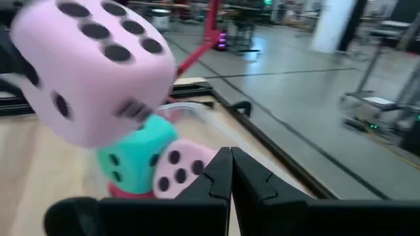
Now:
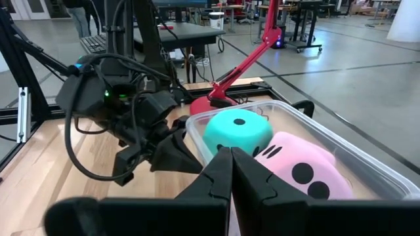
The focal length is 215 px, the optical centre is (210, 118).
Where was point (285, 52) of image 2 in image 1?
[228, 55]
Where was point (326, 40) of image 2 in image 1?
[263, 46]
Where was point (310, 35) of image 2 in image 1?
[249, 40]
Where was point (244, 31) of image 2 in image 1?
[189, 32]
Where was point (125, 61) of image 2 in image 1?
moved
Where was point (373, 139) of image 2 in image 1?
[301, 136]
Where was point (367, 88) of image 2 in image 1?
[296, 91]
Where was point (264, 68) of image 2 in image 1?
[208, 69]
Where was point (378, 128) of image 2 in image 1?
[305, 125]
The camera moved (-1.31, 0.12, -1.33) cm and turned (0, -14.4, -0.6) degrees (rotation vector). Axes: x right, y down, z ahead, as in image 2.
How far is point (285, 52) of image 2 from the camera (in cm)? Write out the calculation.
In image 1: (228, 55)
Lens distortion: small
Without the rotation = (228, 55) rotated by (0, 14.4, 0.6) degrees = (286, 52)
Disparity in x = 286 - 285 = 1 px, too small to triangulate
Depth: about 437.4 cm
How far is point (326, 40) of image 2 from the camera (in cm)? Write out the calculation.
In image 1: (263, 46)
Lens distortion: small
Without the rotation = (263, 46) rotated by (0, 14.4, 0.6) degrees = (326, 40)
Disparity in x = 326 - 326 = 0 px, too small to triangulate
Depth: about 507.6 cm
